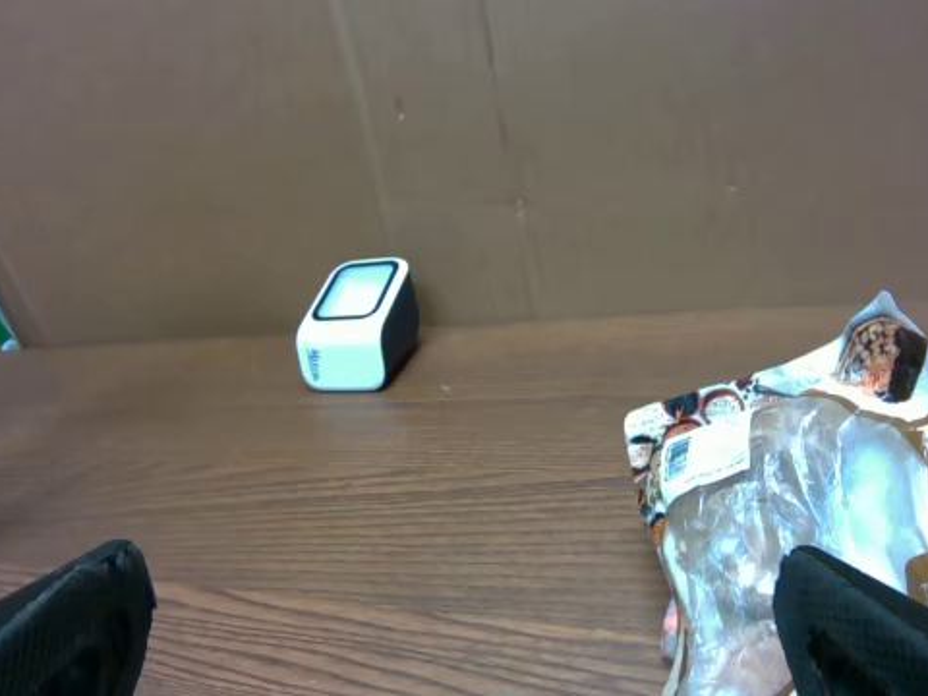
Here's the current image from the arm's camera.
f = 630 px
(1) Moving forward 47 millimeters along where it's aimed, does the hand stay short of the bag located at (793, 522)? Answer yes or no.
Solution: yes
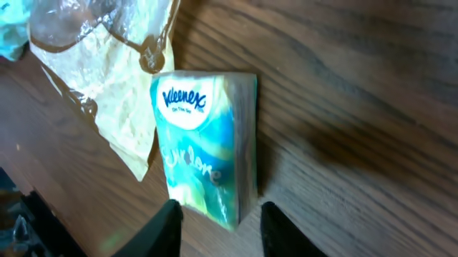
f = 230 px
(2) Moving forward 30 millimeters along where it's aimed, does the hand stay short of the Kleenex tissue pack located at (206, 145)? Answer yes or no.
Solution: no
